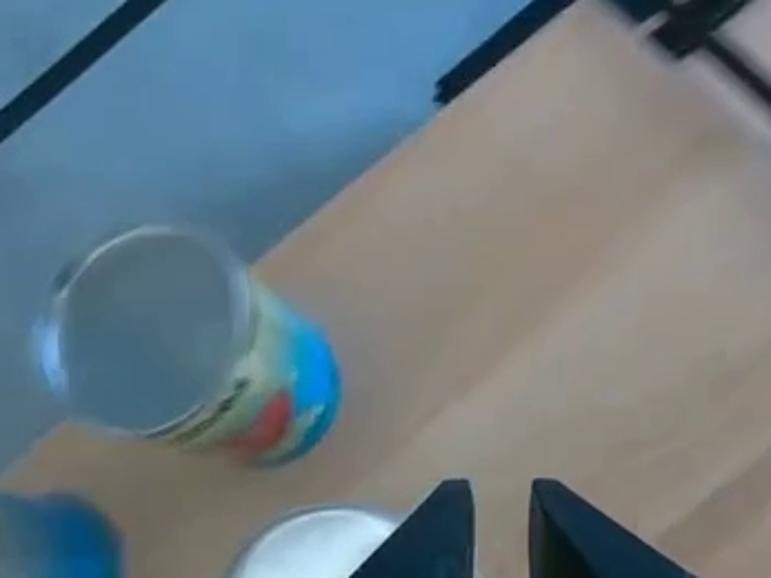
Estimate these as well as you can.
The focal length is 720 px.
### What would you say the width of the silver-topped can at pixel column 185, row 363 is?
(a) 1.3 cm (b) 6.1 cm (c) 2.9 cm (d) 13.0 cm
(b)

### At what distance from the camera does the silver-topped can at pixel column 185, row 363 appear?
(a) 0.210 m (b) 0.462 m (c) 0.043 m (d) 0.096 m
(a)

